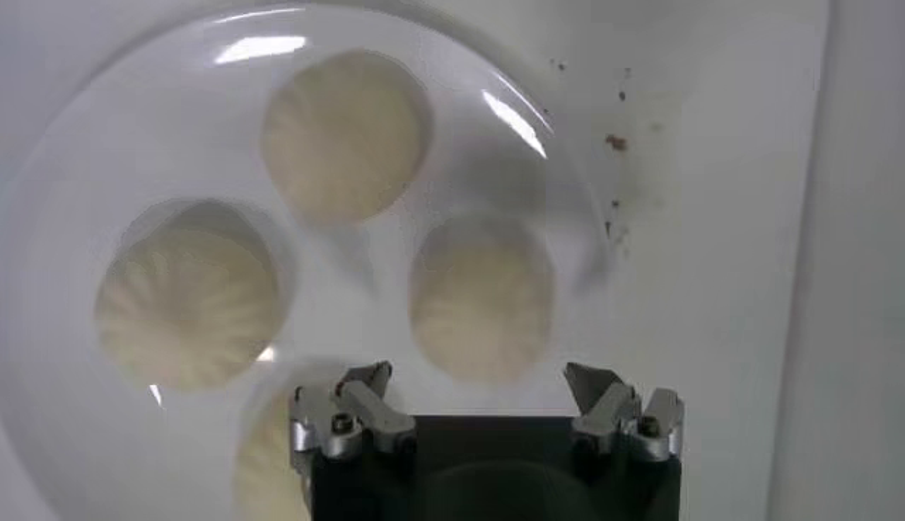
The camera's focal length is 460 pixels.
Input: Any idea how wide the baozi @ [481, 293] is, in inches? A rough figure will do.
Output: 3
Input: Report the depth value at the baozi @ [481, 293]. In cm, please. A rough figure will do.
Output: 27
